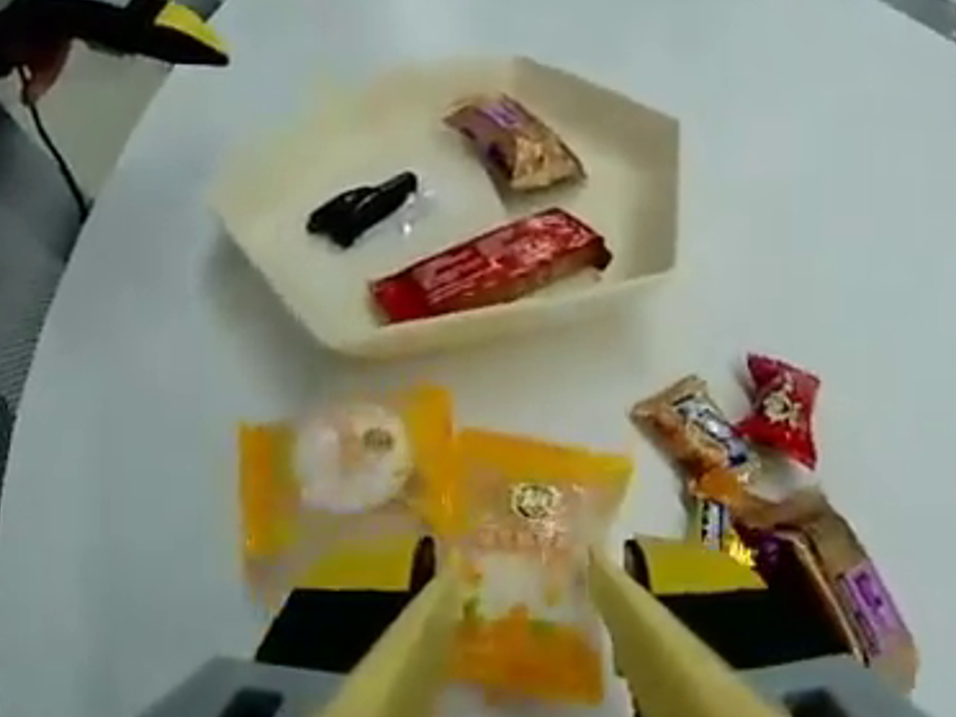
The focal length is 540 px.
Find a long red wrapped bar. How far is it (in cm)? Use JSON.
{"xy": [484, 265], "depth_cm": 19.8}
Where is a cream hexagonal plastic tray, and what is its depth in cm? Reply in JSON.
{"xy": [625, 147], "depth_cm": 26.9}
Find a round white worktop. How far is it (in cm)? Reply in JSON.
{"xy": [954, 147], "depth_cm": 35.7}
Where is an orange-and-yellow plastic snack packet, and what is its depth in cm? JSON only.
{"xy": [533, 584], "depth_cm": 11.9}
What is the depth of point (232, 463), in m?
0.16
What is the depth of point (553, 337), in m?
0.20
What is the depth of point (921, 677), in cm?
11.0
